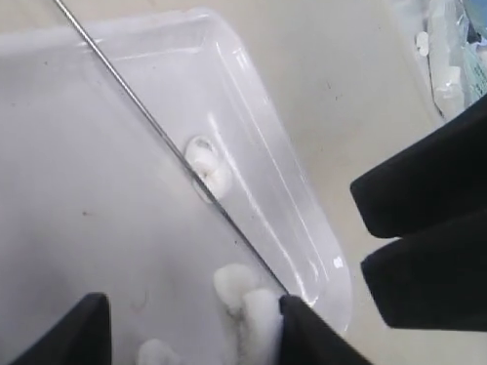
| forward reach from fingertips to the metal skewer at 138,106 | 102 millimetres |
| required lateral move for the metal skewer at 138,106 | left |
